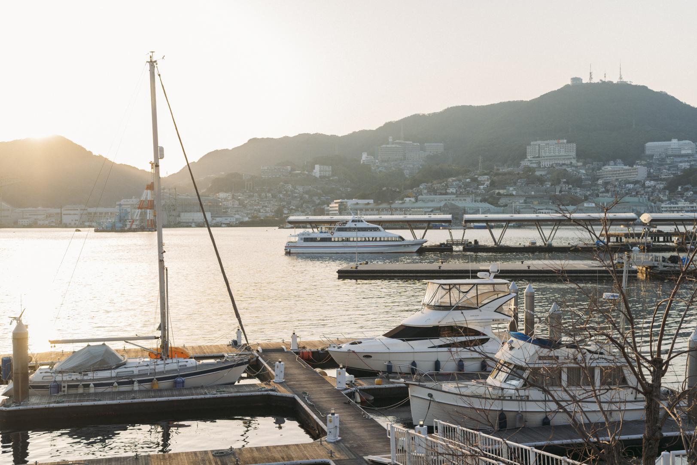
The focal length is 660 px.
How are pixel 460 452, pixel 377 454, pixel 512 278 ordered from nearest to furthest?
pixel 460 452 < pixel 377 454 < pixel 512 278

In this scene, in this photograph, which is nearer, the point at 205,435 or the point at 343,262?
the point at 205,435

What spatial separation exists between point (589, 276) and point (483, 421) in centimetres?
3889

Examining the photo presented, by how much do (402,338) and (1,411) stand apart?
450 inches

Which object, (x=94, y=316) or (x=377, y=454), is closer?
(x=377, y=454)

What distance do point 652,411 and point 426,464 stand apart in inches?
232

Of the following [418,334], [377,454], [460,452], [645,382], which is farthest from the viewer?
[418,334]

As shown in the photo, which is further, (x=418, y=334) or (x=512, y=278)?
(x=512, y=278)

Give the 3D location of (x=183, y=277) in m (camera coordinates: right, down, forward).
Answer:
(-15.35, 4.21, 60.94)

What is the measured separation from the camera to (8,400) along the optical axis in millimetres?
17094

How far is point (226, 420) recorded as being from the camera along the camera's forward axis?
1795cm

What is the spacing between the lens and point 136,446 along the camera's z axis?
16.0 metres

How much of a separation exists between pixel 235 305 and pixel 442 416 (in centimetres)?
1021

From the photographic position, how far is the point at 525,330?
22.3m

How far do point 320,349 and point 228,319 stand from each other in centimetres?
1355

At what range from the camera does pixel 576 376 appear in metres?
14.8

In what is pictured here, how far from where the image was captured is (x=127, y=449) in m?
15.8

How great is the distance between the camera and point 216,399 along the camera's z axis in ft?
59.0

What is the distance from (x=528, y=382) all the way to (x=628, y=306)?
112 centimetres

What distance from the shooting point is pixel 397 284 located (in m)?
49.4

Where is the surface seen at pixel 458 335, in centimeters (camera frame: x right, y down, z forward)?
(342, 321, 2050)

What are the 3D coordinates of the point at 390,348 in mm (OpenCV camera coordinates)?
(1333, 3681, 20797)

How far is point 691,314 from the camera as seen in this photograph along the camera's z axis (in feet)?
110
